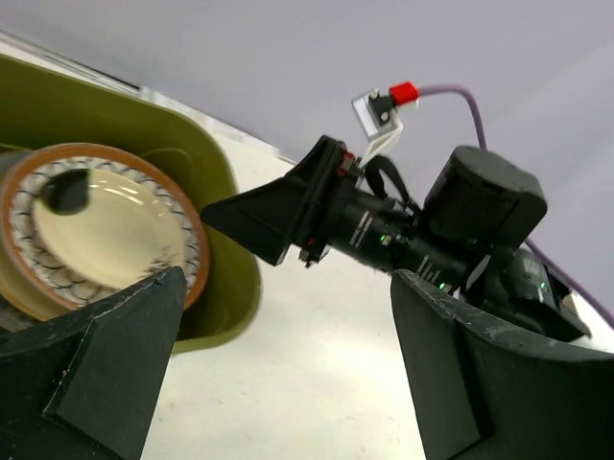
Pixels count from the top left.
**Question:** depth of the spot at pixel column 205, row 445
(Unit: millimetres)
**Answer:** From the viewpoint of this photo, the spot at pixel column 205, row 445 is 439 millimetres away.

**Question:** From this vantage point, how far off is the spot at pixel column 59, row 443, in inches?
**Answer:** The distance between the lens and the spot at pixel column 59, row 443 is 3.0 inches.

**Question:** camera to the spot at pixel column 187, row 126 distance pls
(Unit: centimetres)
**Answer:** The spot at pixel column 187, row 126 has a depth from the camera of 44.4 centimetres.

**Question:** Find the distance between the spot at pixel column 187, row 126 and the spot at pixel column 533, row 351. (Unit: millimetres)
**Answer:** The vector from the spot at pixel column 187, row 126 to the spot at pixel column 533, row 351 has a length of 441 millimetres.

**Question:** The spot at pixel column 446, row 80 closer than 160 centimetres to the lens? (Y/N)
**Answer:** Y

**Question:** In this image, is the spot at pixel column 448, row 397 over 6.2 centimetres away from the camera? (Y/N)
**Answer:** Y

